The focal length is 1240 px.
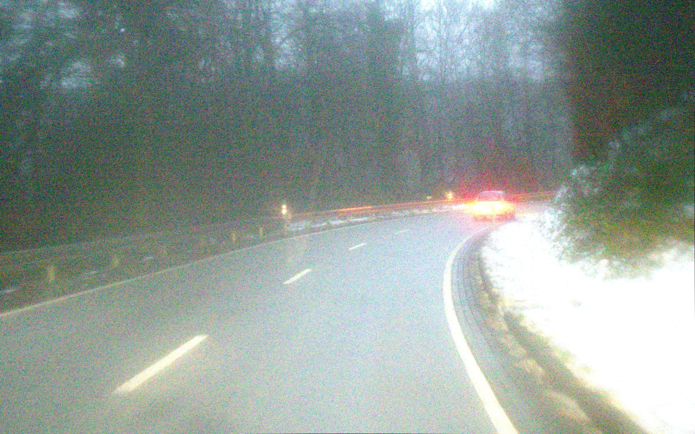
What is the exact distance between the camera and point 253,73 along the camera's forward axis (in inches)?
1989

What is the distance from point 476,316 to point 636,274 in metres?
3.79

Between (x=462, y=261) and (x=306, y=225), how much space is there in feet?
56.5

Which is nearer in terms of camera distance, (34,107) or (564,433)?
(564,433)

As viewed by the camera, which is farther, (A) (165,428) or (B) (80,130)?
(B) (80,130)

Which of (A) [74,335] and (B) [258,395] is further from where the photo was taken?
(A) [74,335]

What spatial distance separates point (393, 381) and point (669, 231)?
31.1 feet

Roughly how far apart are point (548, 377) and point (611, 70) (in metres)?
30.0

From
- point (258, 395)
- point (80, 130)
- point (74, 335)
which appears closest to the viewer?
point (258, 395)

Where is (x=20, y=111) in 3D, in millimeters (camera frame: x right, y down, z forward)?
(-8048, -2472, 30687)

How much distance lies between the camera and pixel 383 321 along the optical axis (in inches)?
611

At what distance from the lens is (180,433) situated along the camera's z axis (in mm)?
8458

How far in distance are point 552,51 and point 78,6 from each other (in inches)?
636

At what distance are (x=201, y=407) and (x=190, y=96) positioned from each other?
36062 mm

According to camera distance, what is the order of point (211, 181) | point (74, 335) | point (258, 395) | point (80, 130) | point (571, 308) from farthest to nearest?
point (211, 181) > point (80, 130) > point (571, 308) > point (74, 335) > point (258, 395)

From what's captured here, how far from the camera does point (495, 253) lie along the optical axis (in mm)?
28812

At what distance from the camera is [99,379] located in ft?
35.7

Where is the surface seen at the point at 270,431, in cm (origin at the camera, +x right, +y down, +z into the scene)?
(-52, 149, 852)

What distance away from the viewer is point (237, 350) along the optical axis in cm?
1275

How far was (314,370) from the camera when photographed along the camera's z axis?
38.0ft

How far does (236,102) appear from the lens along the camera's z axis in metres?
50.1

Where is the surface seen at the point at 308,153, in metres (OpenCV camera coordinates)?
(-1.92, -3.13, 65.90)

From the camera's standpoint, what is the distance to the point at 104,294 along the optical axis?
19956mm
